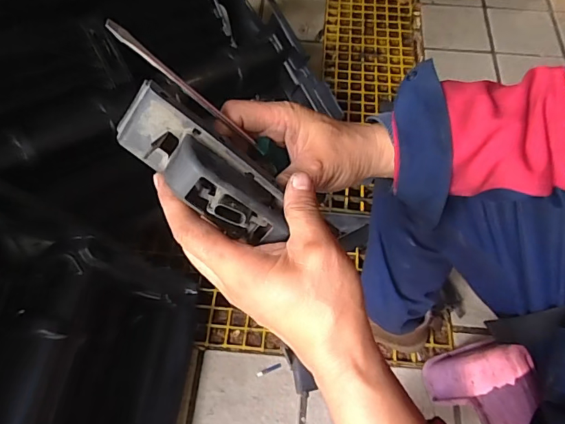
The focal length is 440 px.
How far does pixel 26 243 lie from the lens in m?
0.714

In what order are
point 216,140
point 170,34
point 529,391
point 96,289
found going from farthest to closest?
point 170,34
point 96,289
point 529,391
point 216,140

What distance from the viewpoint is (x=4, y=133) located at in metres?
0.802

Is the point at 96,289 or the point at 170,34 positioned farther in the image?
the point at 170,34

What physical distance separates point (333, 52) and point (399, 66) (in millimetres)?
199

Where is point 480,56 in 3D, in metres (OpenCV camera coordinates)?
(0.601, -0.470, 1.323)

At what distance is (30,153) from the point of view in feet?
2.661

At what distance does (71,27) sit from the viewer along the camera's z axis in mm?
916

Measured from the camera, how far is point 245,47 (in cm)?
108.8

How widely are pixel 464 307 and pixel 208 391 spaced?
1.820 feet

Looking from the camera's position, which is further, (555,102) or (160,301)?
(160,301)

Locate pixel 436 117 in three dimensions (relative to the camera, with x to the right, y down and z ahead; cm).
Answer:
(13.1, -8.1, 37.2)

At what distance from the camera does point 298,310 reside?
10.73 inches

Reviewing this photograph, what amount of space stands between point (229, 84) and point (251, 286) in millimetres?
887

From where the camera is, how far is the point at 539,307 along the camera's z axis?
18.43 inches

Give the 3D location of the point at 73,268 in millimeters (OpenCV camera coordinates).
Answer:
(-331, 90, 690)

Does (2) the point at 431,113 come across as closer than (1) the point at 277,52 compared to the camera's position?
Yes

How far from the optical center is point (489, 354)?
2.142 feet

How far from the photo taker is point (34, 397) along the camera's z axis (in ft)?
2.003

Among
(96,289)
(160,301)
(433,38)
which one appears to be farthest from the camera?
(433,38)

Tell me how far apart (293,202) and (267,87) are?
88.0 centimetres

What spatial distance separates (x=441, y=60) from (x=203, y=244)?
1.279 metres

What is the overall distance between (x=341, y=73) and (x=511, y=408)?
3.158 ft
